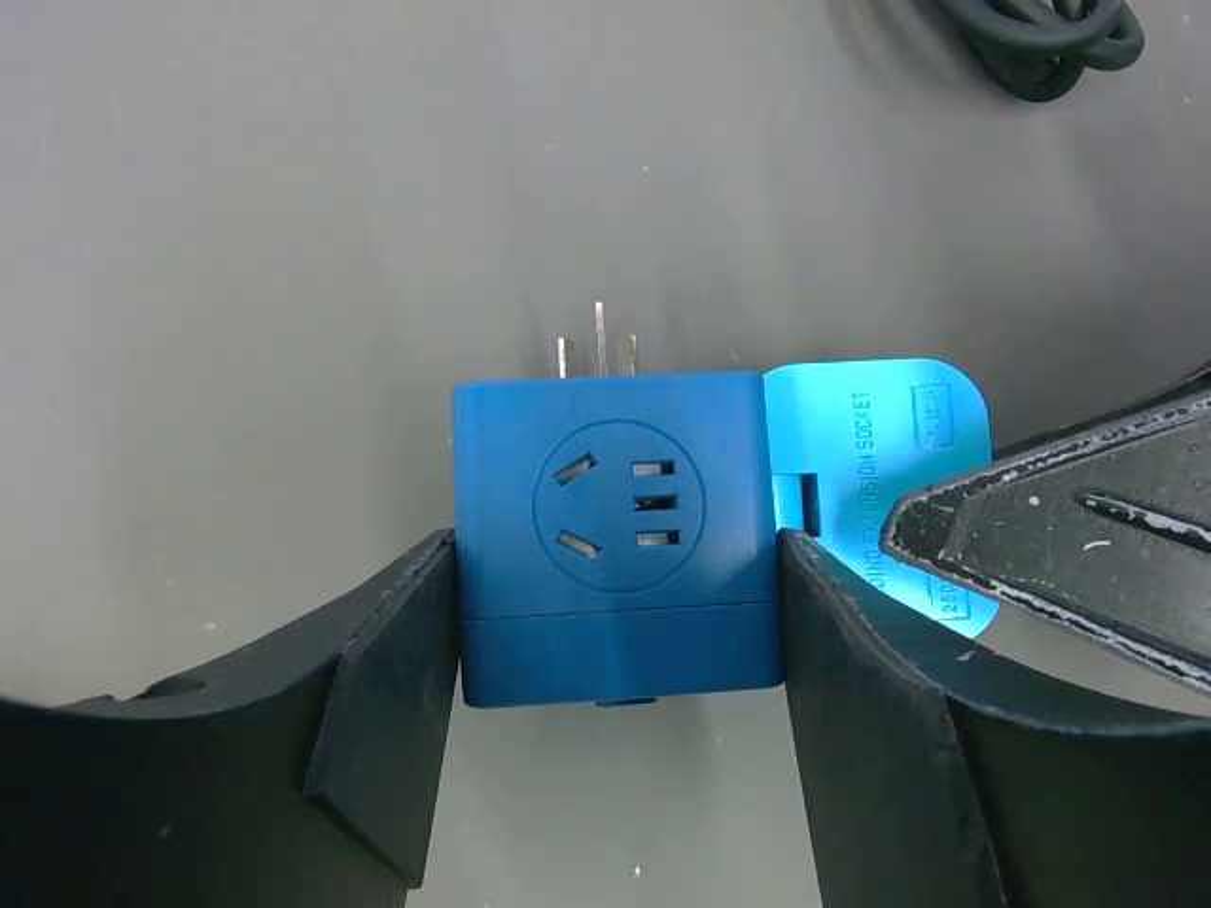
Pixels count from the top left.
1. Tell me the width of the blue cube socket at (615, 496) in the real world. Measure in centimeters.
5.6 cm
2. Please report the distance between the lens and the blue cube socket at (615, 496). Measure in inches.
5.2 in
